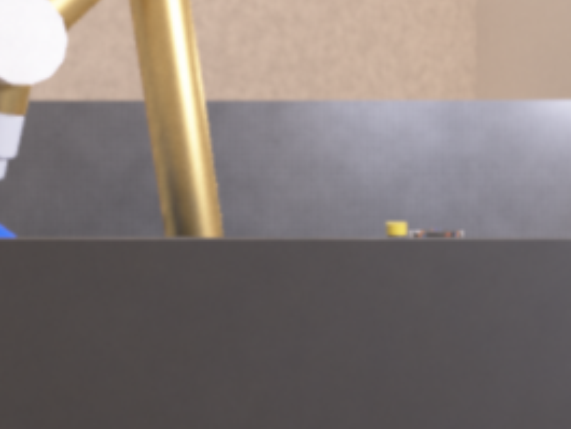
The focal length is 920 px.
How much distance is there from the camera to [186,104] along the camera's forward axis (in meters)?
1.14

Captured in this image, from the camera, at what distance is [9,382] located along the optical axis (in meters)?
0.88

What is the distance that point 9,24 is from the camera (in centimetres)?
94.6

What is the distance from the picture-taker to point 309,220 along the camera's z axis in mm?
1892

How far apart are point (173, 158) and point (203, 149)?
3.9cm

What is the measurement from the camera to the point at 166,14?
112.3 cm

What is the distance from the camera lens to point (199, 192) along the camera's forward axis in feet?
3.79

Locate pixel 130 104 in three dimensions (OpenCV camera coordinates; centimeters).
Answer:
(-31.2, -22.0, 190.8)

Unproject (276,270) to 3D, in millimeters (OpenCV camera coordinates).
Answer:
(-8, 52, 853)

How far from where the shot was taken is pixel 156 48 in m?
1.13

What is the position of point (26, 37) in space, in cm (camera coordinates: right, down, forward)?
(-25.7, -17.6, 95.7)

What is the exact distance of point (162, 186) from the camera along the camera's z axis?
1.16 m

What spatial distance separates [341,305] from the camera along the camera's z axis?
2.789 ft
